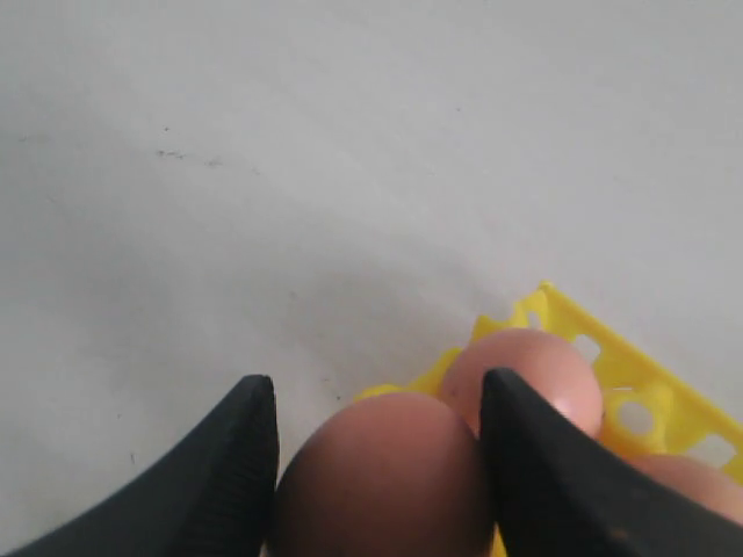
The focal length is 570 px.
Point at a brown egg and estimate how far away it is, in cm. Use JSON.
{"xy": [388, 482], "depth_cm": 9.4}
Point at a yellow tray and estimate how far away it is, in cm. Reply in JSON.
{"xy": [682, 422], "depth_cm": 18.2}
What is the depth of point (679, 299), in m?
0.23
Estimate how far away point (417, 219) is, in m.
0.26
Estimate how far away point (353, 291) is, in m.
0.24
